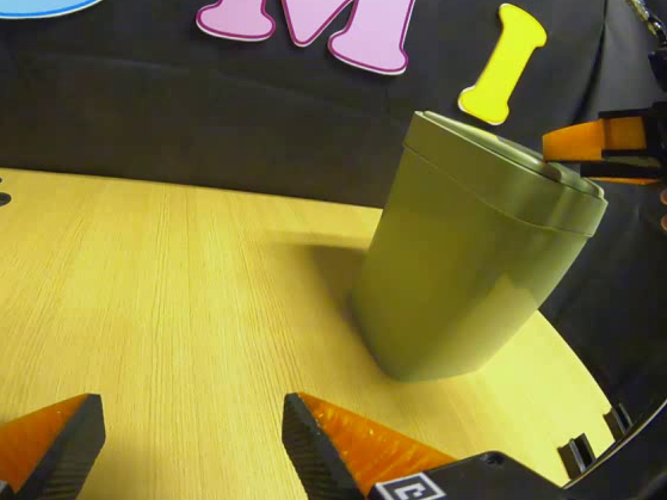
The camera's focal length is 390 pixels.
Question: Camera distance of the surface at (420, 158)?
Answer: 15.7 inches

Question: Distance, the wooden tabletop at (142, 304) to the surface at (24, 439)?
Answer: 13.2 inches

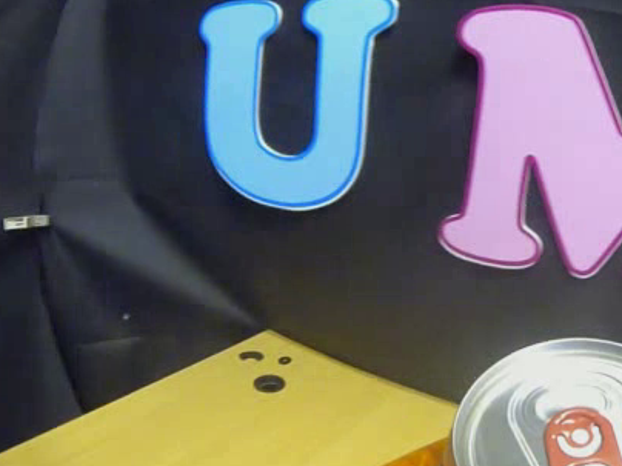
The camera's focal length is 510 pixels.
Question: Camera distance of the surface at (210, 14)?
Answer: 25.1 inches

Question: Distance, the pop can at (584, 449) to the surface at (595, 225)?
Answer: 15.7 inches

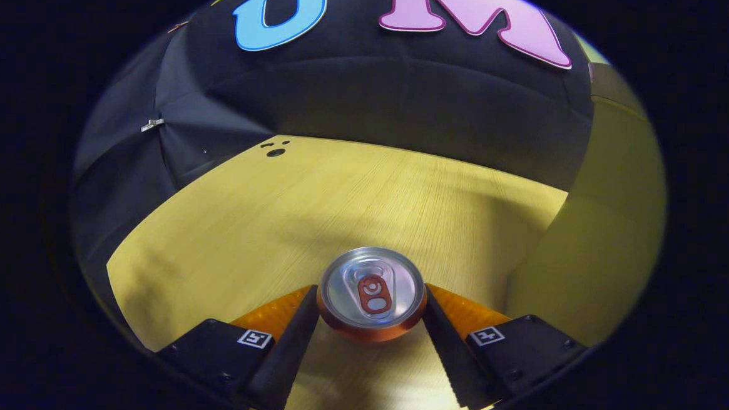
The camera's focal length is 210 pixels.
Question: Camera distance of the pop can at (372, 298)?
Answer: 3.6 inches

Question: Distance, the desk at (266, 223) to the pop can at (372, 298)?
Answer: 9.9 inches

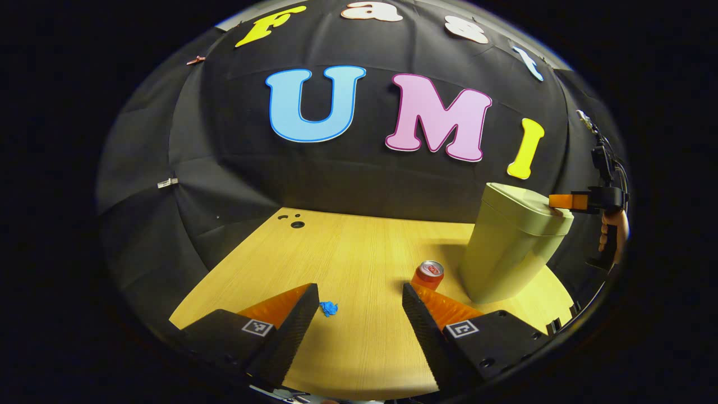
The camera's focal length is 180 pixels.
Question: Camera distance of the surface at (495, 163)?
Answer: 20.4 inches

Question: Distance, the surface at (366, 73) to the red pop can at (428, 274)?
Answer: 25.8 inches

